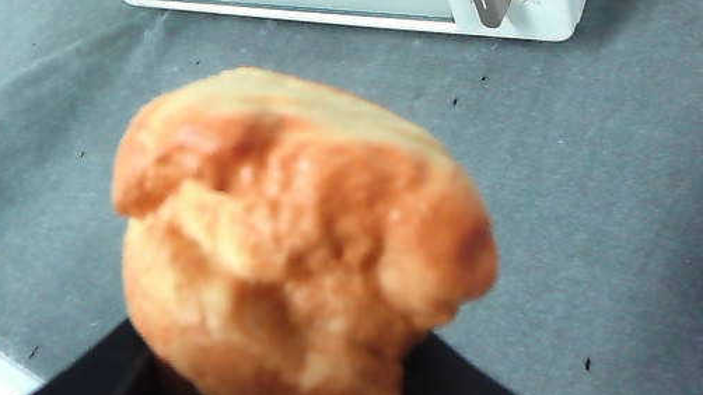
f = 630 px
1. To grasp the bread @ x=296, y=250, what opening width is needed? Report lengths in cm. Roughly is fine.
Maybe 5 centimetres.
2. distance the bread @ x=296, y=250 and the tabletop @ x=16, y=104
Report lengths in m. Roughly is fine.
0.58 metres
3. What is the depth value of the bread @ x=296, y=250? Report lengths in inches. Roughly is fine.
It's about 3 inches away.
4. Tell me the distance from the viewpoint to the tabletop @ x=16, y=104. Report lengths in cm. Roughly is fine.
I'd estimate 60 centimetres.
